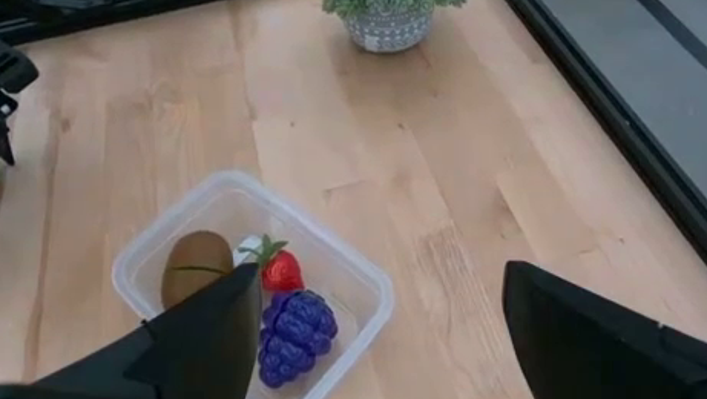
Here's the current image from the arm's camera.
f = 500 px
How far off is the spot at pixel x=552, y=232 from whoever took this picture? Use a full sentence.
The camera sees the spot at pixel x=552, y=232 at a depth of 39cm.
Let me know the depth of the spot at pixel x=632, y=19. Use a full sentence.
The camera is separated from the spot at pixel x=632, y=19 by 185cm.
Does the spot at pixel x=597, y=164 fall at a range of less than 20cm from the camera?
No.
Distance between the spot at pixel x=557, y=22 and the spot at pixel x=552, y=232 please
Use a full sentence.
A string stretched from the spot at pixel x=557, y=22 to the spot at pixel x=552, y=232 would measure 23cm.
